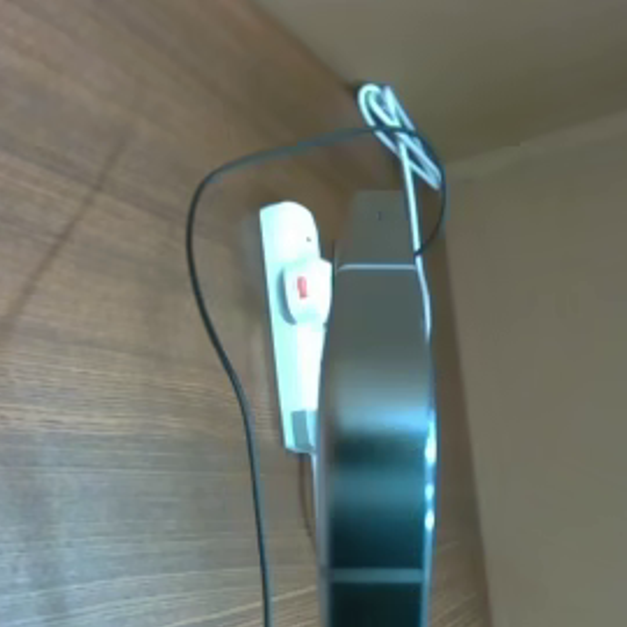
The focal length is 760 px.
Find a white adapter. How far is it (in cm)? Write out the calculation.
Pixel: (296, 272)
Edges: (291, 202), (313, 445)
Apparent size = √((313 - 291)² + (445 - 202)²) = 244 px
True size ≈ 20.0 cm
Distance from the camera = focal length · true size / apparent size = 760 · 20.0 / 244 = 62.3 cm
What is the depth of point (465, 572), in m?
0.911
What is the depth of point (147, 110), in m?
0.513
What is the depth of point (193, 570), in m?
0.490
